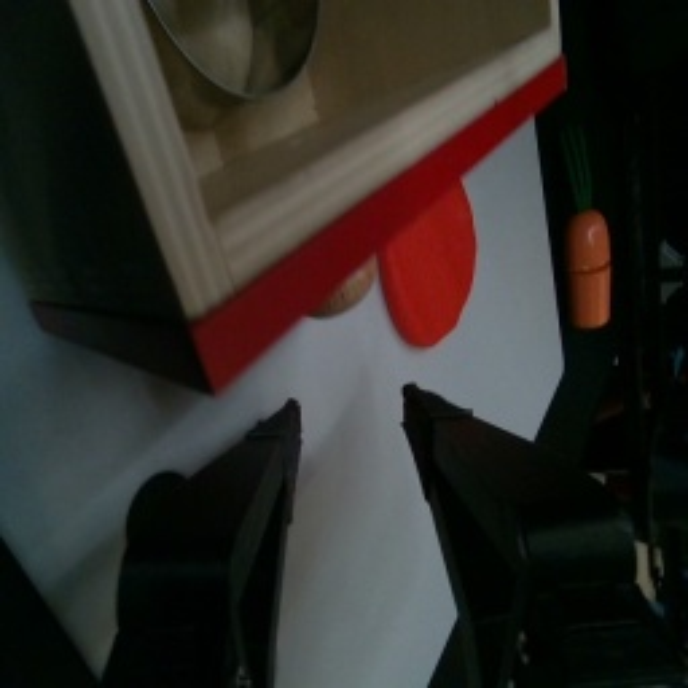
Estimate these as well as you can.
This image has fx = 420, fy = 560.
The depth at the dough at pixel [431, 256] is 22.7cm.
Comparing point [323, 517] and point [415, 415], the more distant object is point [323, 517].
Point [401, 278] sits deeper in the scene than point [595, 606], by 14.1cm.
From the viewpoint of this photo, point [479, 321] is 28.0cm away.
